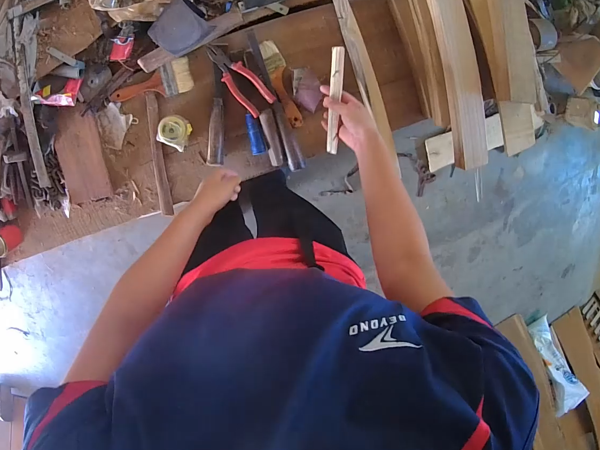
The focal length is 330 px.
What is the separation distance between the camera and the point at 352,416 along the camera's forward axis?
18.0cm

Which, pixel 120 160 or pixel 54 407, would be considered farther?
pixel 120 160

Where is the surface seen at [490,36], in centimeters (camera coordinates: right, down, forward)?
(43.3, -38.7, 53.8)

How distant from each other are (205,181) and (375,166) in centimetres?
29.2

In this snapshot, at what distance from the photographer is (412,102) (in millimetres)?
674

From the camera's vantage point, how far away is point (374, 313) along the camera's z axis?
255 mm

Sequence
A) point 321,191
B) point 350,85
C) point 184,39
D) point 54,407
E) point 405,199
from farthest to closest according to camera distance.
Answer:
1. point 321,191
2. point 350,85
3. point 184,39
4. point 405,199
5. point 54,407

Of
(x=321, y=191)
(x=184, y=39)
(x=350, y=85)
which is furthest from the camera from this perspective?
(x=321, y=191)

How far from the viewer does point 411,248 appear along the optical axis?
0.431 meters

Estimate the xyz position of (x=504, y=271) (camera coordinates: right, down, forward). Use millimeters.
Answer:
(1284, 305, 1743)

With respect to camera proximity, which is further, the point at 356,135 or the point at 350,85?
the point at 350,85

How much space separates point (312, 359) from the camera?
22.0 centimetres

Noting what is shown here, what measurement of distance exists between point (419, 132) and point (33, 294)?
89.46 inches

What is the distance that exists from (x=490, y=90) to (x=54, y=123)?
100.1 cm

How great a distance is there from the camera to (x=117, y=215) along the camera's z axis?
70.3cm

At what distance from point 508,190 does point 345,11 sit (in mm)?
1458

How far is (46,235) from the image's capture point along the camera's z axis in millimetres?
701

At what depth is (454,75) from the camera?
21.81 inches

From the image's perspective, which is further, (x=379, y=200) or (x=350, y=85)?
(x=350, y=85)

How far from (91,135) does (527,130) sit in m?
1.008

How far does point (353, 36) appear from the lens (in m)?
0.574

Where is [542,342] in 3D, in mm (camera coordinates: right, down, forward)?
(1761, 858, 1758)

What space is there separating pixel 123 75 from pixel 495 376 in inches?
30.37
